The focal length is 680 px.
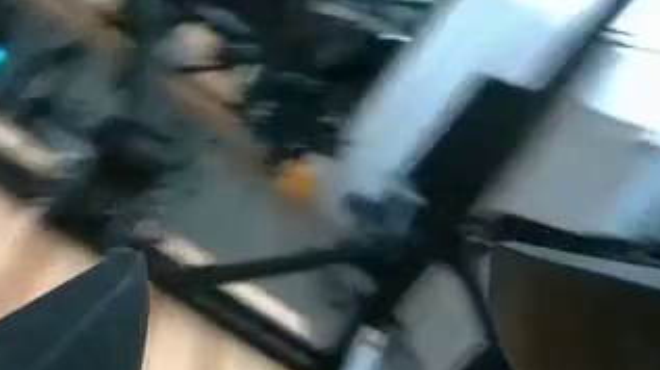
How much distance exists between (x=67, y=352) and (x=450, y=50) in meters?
3.874

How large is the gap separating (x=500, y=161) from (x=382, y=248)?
191 millimetres

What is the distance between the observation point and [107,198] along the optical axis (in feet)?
2.626

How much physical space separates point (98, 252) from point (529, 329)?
2.606ft

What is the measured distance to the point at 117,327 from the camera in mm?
90

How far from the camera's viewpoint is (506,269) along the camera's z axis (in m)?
0.103

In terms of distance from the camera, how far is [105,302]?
0.084 meters

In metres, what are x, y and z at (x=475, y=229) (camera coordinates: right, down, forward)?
(0.185, 0.057, 0.898)

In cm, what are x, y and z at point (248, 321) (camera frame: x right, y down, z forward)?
(-11.2, 18.5, 91.8)

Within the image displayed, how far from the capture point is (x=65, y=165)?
0.862 m

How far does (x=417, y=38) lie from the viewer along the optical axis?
3.793 metres

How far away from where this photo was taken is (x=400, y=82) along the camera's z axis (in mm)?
3802

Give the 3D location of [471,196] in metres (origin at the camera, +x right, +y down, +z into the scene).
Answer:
(0.177, 0.014, 0.884)

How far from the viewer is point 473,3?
380.3 cm

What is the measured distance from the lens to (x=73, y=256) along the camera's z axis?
788 mm
